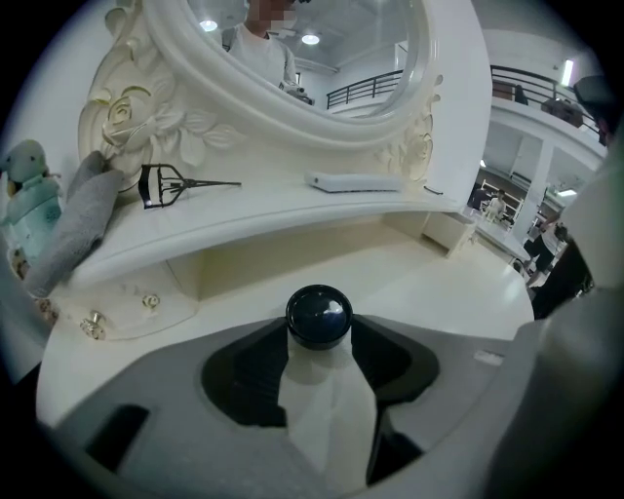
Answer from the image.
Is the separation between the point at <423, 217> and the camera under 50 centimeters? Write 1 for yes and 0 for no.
1
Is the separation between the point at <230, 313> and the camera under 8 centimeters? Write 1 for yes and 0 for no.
0
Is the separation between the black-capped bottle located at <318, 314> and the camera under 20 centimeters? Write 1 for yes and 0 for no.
1
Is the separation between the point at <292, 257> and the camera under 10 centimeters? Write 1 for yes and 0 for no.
0
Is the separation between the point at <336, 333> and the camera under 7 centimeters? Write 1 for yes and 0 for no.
0
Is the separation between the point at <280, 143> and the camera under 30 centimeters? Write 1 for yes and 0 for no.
1
